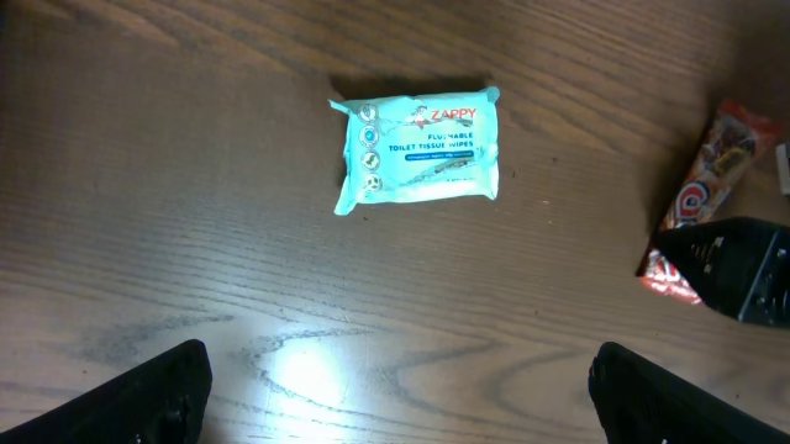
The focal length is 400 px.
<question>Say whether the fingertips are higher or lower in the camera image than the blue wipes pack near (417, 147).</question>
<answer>The fingertips are lower in the camera image.</answer>
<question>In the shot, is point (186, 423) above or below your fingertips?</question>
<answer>In the shot, point (186, 423) is below the fingertips.</answer>
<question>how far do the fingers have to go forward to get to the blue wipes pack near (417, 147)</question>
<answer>About 0.198 m along the axis.</answer>
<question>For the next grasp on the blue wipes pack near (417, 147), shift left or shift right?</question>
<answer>Right, judging by the image.</answer>
